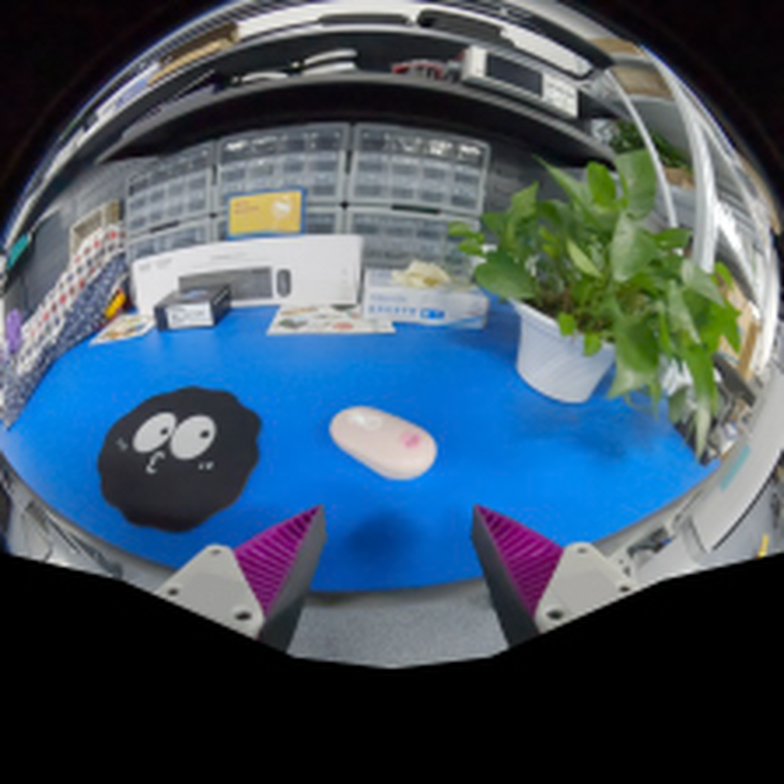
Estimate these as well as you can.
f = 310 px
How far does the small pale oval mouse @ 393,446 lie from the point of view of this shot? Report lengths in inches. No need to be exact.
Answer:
Around 10in.
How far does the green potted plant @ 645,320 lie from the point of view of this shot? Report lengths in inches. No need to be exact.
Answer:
Around 8in.
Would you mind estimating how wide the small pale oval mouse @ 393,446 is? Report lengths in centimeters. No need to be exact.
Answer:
I'd say 5cm.
